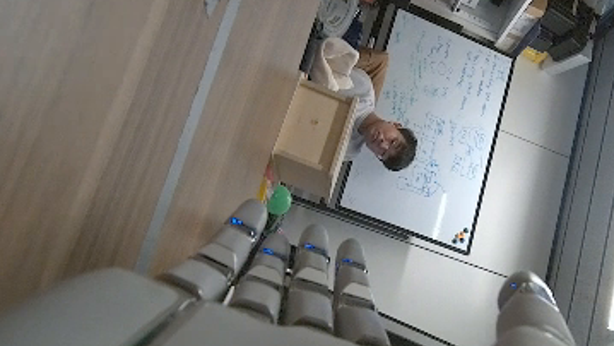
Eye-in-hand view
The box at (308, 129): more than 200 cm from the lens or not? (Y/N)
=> N
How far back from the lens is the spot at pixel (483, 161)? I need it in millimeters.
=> Depth: 2099 mm.
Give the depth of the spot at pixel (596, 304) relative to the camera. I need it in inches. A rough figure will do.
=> That's 66 in.
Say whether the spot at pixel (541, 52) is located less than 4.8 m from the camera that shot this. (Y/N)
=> Y
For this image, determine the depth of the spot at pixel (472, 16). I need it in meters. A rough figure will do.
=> The depth is 2.33 m.
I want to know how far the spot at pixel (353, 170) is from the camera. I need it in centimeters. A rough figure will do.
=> The spot at pixel (353, 170) sits about 209 cm away.
